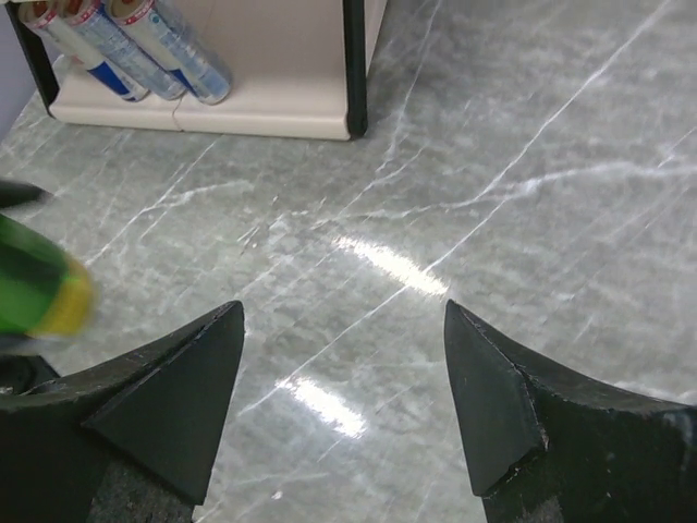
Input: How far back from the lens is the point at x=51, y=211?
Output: Around 587 millimetres.
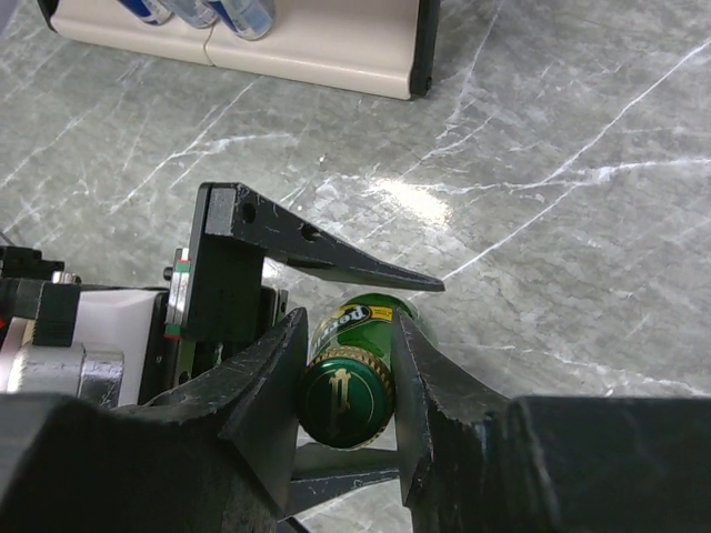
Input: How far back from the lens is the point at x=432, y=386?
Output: Around 80 millimetres.
